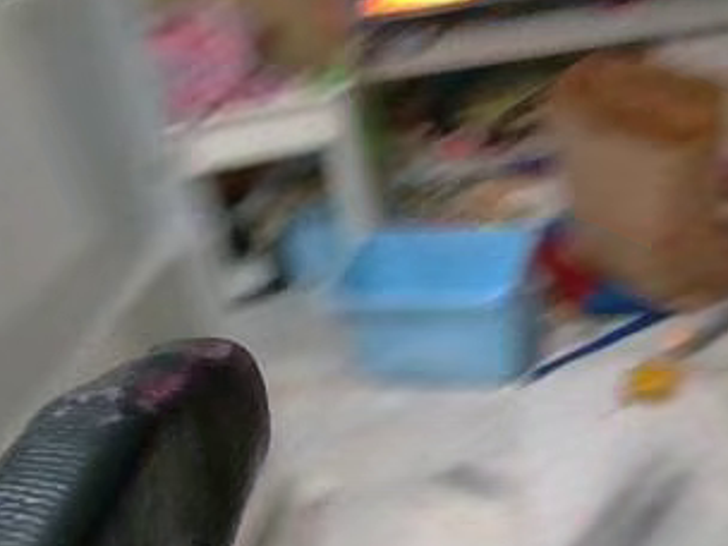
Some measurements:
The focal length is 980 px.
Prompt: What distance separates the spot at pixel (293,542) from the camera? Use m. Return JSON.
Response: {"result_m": 0.831}

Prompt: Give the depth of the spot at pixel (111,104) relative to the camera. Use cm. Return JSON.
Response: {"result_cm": 67.2}

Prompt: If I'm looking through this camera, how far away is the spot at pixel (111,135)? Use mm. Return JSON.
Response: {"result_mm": 682}

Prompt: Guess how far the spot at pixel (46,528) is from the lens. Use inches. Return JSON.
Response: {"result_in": 2.5}

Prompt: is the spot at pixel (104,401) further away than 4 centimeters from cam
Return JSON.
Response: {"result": true}

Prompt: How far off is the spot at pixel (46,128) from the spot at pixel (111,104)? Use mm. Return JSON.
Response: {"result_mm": 43}

